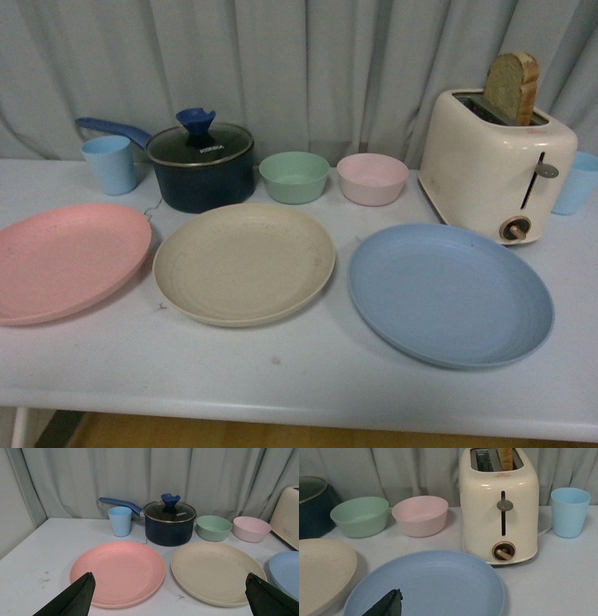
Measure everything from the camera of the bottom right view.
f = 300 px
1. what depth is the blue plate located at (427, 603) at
452 millimeters or so.
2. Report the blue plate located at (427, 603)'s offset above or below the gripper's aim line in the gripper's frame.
Around 260 millimeters down, I think.
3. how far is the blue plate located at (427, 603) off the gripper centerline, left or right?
98 millimeters to the left.
